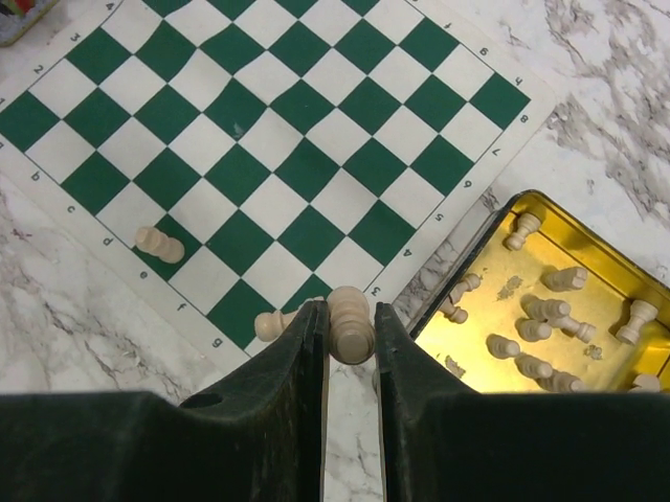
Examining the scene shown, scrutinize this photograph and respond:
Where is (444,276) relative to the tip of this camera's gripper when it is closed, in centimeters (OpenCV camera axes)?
(7.6, -0.1, 18.5)

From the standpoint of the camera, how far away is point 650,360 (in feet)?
1.040

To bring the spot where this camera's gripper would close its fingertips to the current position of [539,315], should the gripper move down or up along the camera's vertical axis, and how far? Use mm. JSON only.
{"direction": "down", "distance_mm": 26}

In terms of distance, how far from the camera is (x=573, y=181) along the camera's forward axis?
345 millimetres

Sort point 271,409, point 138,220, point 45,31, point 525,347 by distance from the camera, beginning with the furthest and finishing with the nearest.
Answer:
point 45,31 → point 138,220 → point 525,347 → point 271,409

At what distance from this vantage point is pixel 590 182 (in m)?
0.345

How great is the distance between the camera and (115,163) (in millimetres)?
353

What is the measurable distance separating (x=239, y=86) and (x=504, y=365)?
0.291 m

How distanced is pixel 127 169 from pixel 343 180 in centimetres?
16.2

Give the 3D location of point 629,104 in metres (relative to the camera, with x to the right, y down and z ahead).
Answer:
(0.244, -0.122, 0.356)

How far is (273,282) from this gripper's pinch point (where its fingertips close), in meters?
0.192

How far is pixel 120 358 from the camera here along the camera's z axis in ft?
1.081

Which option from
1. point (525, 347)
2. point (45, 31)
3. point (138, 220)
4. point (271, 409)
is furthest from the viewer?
point (45, 31)

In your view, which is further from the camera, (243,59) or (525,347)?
(243,59)

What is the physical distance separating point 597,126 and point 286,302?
285mm

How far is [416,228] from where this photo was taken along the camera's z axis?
1.109ft

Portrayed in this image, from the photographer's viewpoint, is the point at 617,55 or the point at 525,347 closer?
the point at 525,347

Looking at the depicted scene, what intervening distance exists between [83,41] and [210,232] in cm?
18.8

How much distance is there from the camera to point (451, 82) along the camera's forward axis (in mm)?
360

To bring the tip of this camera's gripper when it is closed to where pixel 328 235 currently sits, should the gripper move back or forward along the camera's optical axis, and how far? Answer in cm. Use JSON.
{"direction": "forward", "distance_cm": 19.1}

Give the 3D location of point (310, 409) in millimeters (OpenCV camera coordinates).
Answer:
(-5, 32, 91)

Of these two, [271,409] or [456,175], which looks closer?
[271,409]

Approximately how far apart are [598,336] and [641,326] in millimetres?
29

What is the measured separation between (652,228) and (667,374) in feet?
0.368

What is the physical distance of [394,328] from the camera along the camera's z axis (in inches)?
4.45

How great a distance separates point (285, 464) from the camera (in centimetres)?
6.5

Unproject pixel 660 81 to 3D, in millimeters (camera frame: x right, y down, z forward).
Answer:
(274, -143, 360)
